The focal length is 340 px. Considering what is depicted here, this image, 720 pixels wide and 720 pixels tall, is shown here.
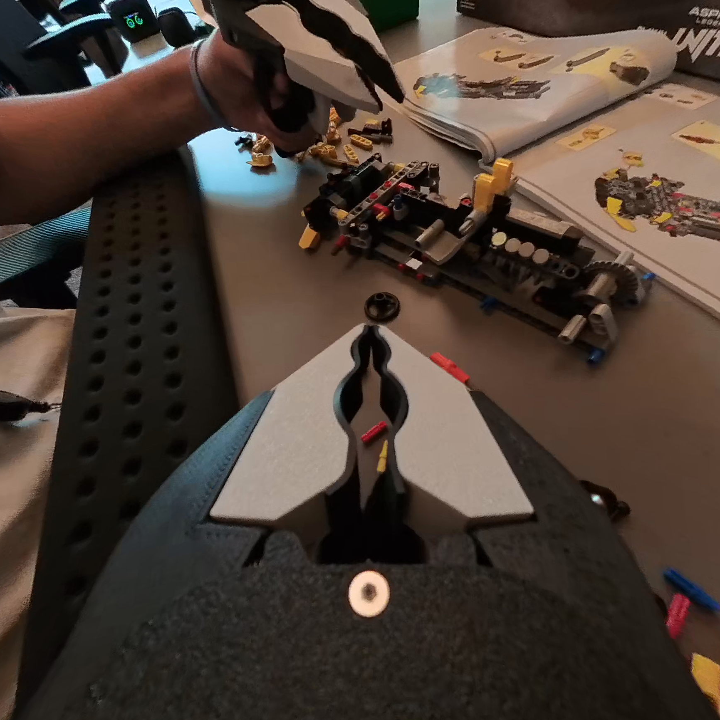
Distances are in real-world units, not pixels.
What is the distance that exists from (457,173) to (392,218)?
0.091 meters

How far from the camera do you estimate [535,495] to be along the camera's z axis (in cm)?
6.6

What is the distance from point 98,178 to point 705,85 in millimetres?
568

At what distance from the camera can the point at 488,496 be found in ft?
0.216

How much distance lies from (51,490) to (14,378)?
10.5 cm

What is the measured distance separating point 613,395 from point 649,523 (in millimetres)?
59

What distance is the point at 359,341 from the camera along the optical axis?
0.400ft

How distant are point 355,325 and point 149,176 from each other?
0.929 ft

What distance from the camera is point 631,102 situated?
0.282 metres

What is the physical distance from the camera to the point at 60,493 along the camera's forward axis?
0.573 ft

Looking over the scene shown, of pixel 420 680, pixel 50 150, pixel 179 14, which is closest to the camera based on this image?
pixel 420 680

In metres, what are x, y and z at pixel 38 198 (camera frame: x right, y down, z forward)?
(-0.304, -0.153, 0.337)

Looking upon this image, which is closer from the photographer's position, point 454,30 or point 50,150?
point 50,150

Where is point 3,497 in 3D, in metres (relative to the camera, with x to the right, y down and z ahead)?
(-0.194, 0.076, 0.194)

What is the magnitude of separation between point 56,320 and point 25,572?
183mm

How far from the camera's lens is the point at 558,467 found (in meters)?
0.071

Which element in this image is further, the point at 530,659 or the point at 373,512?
the point at 373,512

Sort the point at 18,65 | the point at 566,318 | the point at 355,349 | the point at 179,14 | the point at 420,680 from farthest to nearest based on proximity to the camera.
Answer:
the point at 18,65, the point at 179,14, the point at 566,318, the point at 355,349, the point at 420,680

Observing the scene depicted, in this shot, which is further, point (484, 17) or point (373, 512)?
point (484, 17)

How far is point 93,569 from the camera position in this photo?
0.151 meters

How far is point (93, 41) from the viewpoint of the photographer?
1295 millimetres

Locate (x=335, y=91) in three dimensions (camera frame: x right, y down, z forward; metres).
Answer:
(-0.013, -0.164, 0.207)

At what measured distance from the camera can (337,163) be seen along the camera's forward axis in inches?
12.87
